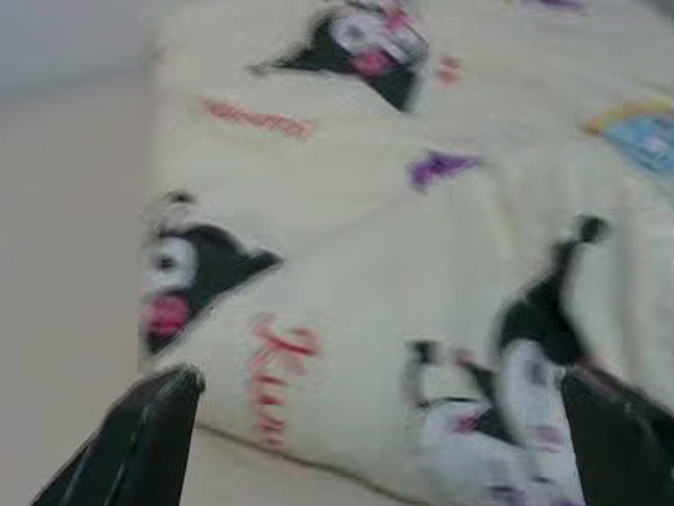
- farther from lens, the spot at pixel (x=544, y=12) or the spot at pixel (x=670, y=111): The spot at pixel (x=544, y=12).
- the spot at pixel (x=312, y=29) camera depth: 83.1cm.
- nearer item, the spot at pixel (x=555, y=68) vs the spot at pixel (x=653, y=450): The spot at pixel (x=653, y=450).
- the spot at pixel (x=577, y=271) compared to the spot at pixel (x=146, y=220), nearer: The spot at pixel (x=577, y=271).
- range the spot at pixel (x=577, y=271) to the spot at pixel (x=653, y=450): 36.0cm.
